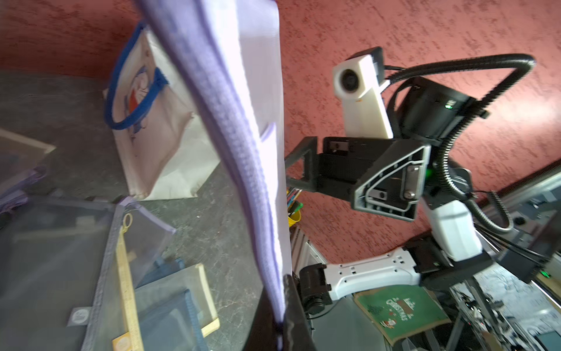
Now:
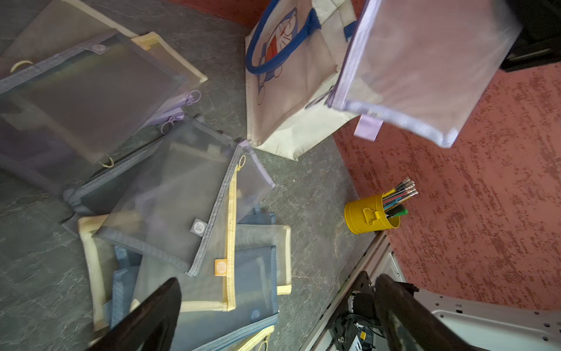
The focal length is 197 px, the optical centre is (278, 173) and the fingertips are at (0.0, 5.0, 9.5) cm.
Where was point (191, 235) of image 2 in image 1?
[72, 329]
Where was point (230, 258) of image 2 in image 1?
[134, 328]
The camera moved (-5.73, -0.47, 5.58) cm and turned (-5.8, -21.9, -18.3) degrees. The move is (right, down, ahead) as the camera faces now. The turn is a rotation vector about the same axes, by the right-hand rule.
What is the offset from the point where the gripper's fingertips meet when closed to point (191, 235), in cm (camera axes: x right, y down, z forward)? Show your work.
Match in image 1: (72, 329)
Lens distortion: small
With the camera's turn undone = (72, 329) rotated by (5.8, 21.9, 18.3) degrees = (172, 225)
Disparity in x = 172 - 191 = -19 px
Pixels from centre = 172 - 278 = -106 px
Depth = (focal length * move right - pixels from centre * move ahead) / disparity = (197 * (-5.73) - (-106) * 5.58) / (-19) = (-1128.81 - (-591.48)) / (-19) = -537.33 / (-19) = 28.3 cm
Right of the camera ≈ -12.5 cm
Down from the camera ≈ 8.3 cm
From the fingertips = (right, down, depth) - fingertips = (-12.5, 8.3, 28.3) - (0.0, 5.0, 9.5) = (-12.5, 3.3, 18.8) cm
Between the fingers? no
